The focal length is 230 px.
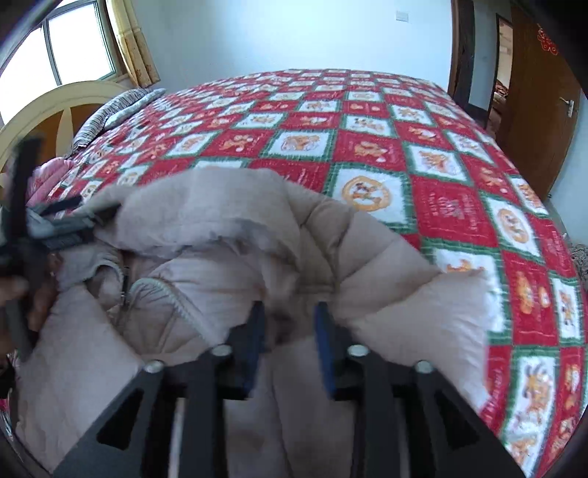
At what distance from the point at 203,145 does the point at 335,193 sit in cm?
24.4

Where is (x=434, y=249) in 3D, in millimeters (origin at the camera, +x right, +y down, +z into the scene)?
(125, -1, 163)

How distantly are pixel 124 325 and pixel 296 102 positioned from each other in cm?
50.7

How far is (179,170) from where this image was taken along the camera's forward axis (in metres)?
0.284

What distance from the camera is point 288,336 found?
0.397 ft

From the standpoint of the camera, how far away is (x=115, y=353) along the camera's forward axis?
9.2 cm

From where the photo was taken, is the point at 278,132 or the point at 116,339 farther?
the point at 278,132

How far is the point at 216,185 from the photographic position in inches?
5.81

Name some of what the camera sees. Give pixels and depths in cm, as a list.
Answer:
- hood (205, 198): 14.3 cm
- coat (239, 264): 14.5 cm
- zipper (172, 298): 14.4 cm

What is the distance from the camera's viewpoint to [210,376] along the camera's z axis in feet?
0.201

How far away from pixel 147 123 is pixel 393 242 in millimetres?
824

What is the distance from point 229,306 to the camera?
133 millimetres

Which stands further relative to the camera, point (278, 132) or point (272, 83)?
point (272, 83)

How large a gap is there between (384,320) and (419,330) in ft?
0.064

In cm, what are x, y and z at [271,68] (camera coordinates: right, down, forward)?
(-13.8, -157.1, 146.6)

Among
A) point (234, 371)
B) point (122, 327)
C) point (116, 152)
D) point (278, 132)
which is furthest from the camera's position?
point (116, 152)

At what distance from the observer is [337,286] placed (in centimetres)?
14.1

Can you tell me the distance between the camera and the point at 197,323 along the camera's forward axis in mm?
132
